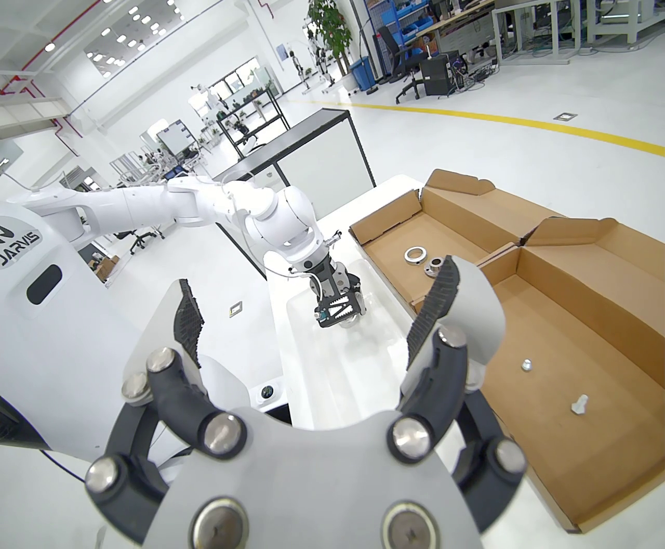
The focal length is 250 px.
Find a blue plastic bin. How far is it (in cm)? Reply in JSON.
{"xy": [361, 69], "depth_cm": 430.4}
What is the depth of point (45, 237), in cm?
32.3
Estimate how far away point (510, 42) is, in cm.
294.0
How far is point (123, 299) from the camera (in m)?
3.106
